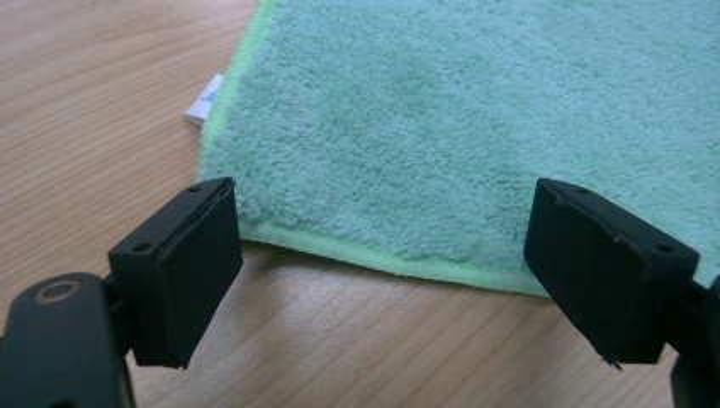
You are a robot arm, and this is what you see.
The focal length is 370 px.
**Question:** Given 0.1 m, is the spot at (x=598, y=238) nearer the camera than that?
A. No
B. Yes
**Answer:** B. Yes

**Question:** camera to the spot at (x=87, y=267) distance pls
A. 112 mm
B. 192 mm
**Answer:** A. 112 mm

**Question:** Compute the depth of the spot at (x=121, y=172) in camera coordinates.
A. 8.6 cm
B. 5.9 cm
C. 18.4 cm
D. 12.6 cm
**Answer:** D. 12.6 cm

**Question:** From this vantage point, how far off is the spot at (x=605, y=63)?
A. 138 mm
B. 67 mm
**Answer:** A. 138 mm

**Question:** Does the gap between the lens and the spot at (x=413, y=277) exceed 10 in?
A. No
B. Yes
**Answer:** A. No

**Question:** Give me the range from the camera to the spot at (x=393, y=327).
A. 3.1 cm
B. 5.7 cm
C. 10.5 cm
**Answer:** C. 10.5 cm

